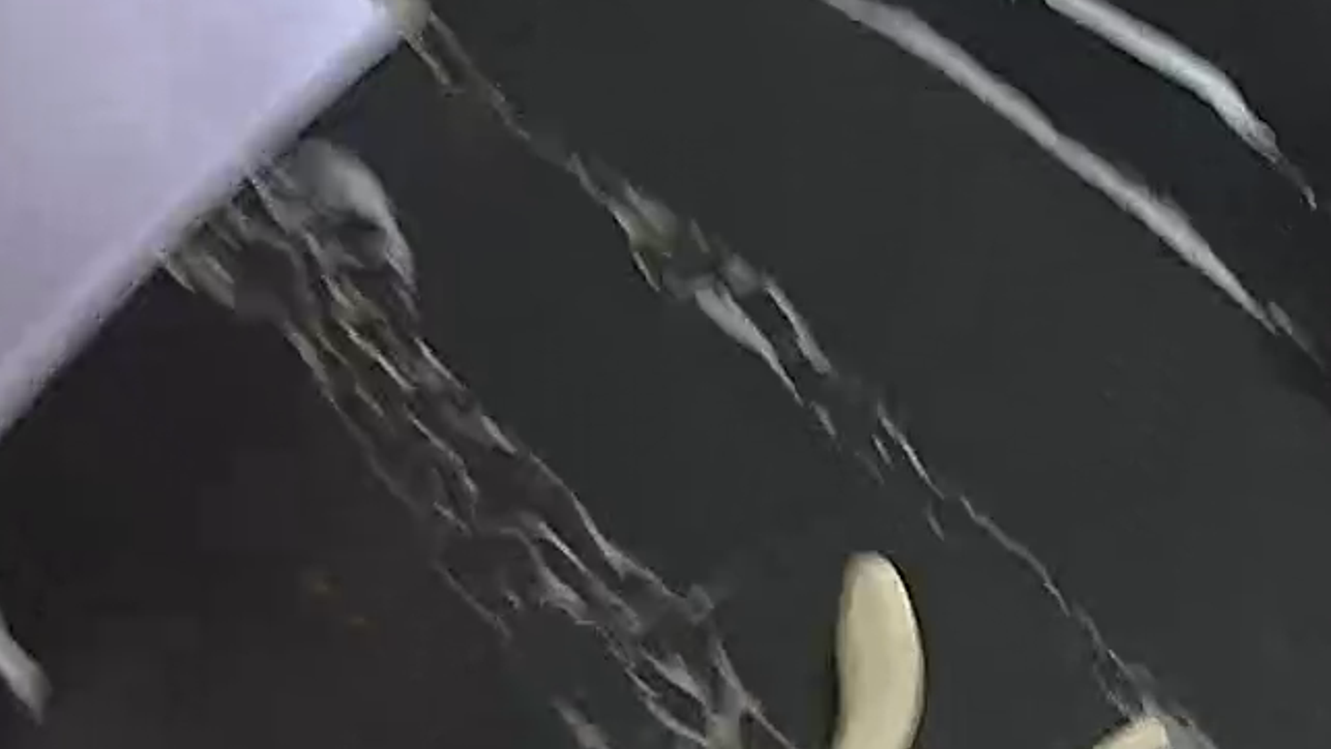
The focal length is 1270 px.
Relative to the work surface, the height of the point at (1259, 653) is 0.0 inches.
